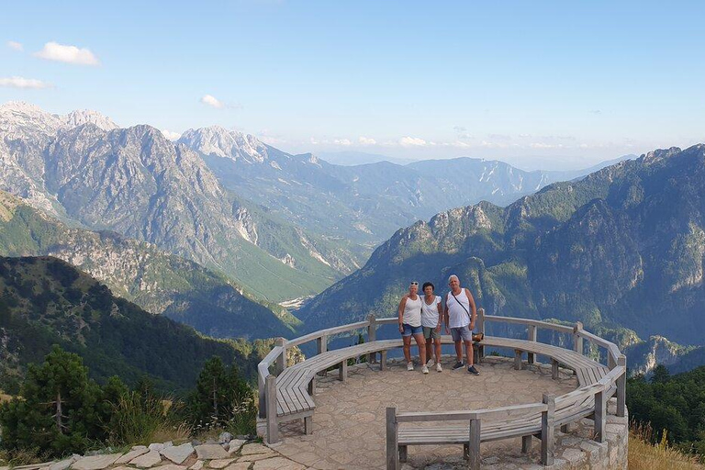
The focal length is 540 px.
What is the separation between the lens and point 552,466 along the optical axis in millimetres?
8305

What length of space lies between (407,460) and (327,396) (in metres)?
3.78

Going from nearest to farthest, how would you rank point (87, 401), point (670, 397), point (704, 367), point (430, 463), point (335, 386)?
point (430, 463), point (87, 401), point (335, 386), point (670, 397), point (704, 367)

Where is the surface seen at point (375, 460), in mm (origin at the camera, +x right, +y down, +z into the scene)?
(384, 3702, 8812)

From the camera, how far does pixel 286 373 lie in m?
11.8

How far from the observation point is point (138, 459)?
877cm

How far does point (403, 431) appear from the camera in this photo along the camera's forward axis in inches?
331

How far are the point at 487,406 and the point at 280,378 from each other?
14.6ft

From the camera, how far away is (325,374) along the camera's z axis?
45.7 feet

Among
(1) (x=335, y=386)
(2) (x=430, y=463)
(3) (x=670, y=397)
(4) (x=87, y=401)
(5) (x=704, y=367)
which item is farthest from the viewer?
(5) (x=704, y=367)

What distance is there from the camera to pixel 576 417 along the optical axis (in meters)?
9.03

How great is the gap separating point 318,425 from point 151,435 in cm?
312

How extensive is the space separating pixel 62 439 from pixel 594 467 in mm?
9284

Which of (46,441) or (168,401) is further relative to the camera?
(168,401)

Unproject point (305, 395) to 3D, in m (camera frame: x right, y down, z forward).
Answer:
(-0.90, 3.05, 10.20)

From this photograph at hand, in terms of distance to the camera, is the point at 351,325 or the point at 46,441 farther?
the point at 351,325

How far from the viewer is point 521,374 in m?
13.7

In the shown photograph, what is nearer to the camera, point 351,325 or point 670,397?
point 351,325

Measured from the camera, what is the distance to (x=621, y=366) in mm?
10328

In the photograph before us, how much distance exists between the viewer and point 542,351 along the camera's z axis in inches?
534

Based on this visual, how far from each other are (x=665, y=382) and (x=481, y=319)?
3966 cm

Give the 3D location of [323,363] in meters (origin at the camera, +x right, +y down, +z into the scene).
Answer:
(-0.67, 2.98, 12.39)

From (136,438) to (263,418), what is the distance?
2426mm
